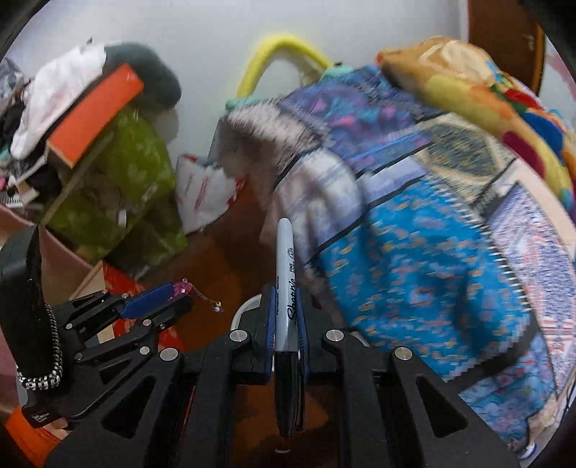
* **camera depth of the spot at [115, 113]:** 33.8 centimeters
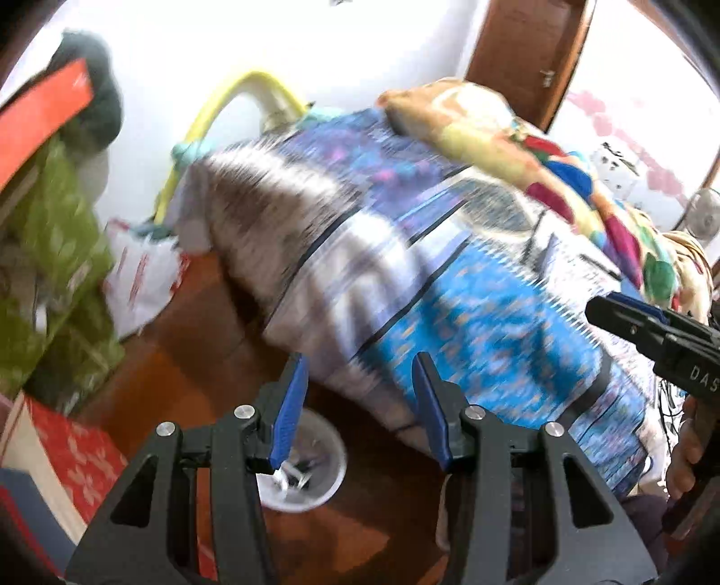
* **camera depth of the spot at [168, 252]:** 63.8 centimeters
